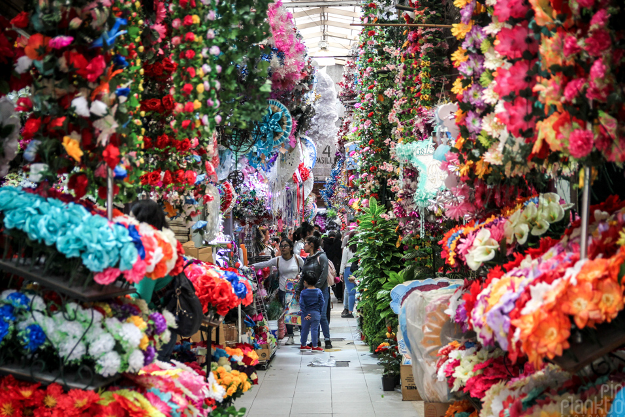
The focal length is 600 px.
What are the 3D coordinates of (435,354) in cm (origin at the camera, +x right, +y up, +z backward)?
(70, -83, -344)

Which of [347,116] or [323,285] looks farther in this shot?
[347,116]

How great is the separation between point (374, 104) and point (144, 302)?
5389 mm

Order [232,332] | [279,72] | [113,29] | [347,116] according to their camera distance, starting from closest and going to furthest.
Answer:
[113,29] < [279,72] < [232,332] < [347,116]

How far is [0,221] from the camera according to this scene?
2199 mm

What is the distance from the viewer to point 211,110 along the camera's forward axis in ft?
8.91

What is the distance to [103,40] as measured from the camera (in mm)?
2072

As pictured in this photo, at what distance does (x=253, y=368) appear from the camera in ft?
13.5

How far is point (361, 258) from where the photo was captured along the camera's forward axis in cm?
733

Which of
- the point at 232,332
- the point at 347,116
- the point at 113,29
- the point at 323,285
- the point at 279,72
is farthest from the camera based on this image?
the point at 347,116

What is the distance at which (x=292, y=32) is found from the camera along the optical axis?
16.7 feet

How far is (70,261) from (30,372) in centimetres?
45

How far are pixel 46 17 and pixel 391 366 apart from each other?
5.11 meters

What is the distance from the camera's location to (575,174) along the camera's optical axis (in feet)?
6.75

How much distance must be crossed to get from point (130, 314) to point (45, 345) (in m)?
0.31

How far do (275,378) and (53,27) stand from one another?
18.4ft

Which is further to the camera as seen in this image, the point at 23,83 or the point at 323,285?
the point at 323,285

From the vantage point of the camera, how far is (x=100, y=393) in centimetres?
221

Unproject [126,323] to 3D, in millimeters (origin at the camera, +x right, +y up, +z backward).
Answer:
(-680, -421, -2206)

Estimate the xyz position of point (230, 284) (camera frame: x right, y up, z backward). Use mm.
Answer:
(-489, -456, -3623)

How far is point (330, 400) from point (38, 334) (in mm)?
4204

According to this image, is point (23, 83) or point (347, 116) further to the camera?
point (347, 116)

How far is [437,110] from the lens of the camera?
11.2 feet
